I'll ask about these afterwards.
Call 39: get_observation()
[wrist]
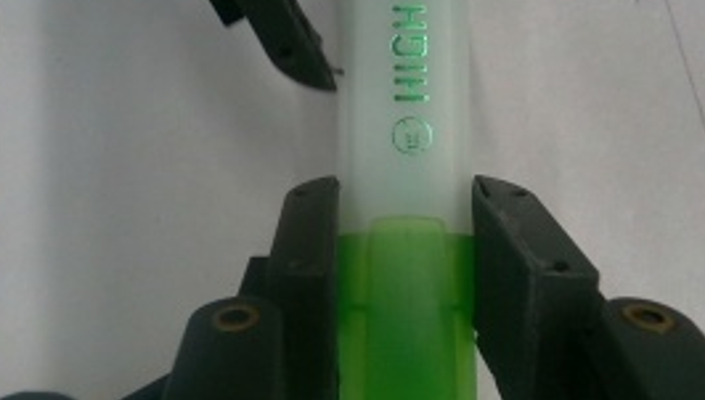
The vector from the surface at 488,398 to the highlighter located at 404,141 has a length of 3.1 inches.
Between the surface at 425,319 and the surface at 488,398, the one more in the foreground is the surface at 425,319.
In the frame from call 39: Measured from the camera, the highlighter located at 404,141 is 3.4 inches away.
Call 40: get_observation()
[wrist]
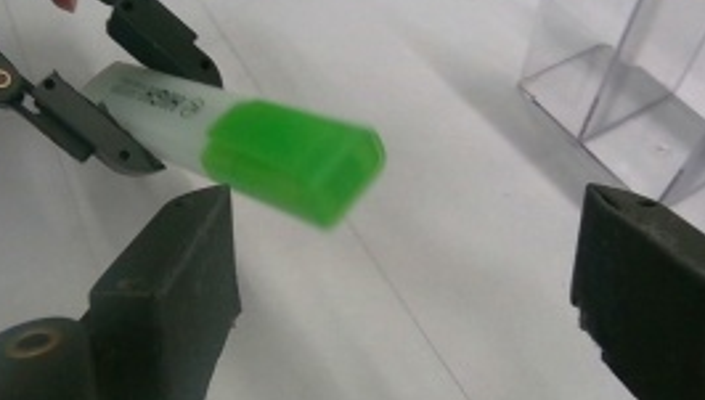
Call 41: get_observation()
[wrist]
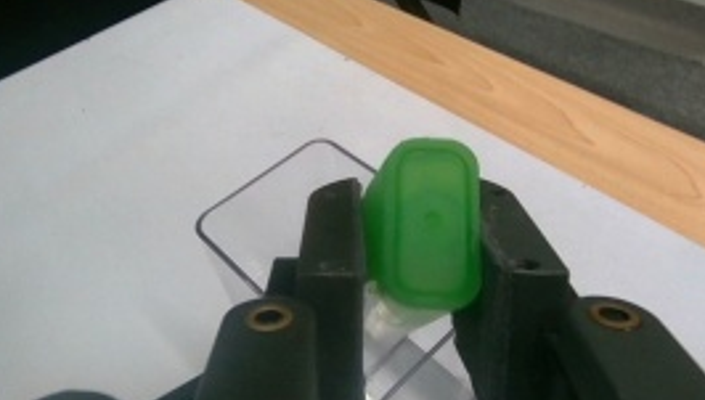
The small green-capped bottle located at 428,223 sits 3.5 inches from the camera.
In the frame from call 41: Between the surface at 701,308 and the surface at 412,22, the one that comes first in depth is the surface at 701,308.
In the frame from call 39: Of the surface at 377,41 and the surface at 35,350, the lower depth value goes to the surface at 377,41.
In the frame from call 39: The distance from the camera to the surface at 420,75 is 3.5 inches.
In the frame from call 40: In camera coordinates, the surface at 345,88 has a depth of 10.7 inches.
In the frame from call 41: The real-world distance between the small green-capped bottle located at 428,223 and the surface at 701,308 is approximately 9.8 inches.
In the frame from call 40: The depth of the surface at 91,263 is 8.6 inches.
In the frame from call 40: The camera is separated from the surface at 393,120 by 10.1 inches.
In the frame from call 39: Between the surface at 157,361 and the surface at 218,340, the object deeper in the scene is the surface at 157,361.
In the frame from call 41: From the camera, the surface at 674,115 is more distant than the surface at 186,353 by 45.6 inches.
